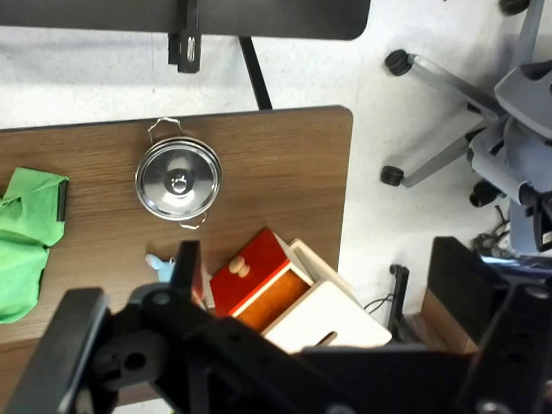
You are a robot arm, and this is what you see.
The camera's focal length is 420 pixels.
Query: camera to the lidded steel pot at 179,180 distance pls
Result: 46.5 cm
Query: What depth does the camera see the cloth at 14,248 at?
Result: 42.8 cm
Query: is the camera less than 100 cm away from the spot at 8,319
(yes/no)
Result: yes
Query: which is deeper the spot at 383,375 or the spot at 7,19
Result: the spot at 7,19
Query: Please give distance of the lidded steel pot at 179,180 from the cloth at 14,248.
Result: 18.7 cm
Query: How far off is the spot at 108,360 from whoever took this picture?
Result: 10.3 cm
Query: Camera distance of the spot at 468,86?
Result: 122.6 cm
